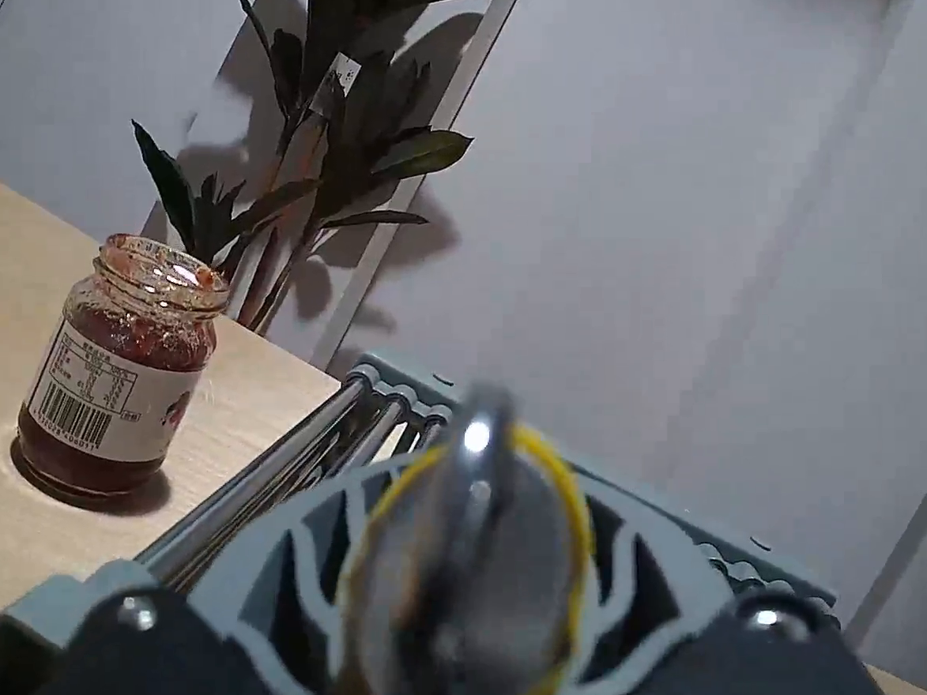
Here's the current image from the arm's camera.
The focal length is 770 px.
Find the depth of the small red-filled jar located at column 135, row 340. Report lengths in metres. Format: JSON
Answer: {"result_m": 0.266}
What's the minimum gripper opening that fits around the small red-filled jar located at column 135, row 340 in metres? Format: JSON
Answer: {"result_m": 0.053}
Give the true size of the small red-filled jar located at column 135, row 340 along its longest axis. Report lengths in metres. Format: JSON
Answer: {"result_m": 0.100}
